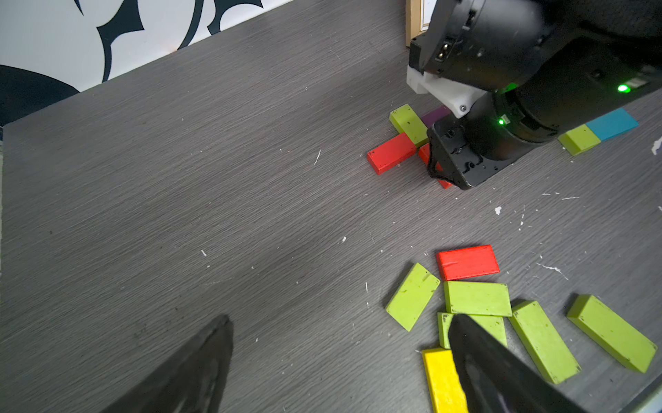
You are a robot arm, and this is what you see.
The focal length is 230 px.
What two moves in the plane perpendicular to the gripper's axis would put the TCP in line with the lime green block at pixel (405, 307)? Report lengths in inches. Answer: 2.8 in right, then 4.4 in down.
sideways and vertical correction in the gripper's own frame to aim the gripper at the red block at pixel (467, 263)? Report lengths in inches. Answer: 5.5 in right, then 3.3 in down.
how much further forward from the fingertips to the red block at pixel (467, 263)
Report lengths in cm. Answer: 13.0 cm.
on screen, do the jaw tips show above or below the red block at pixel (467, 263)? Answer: Below.
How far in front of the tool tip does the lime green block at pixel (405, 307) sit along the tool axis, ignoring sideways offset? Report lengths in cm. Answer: 10.2 cm.
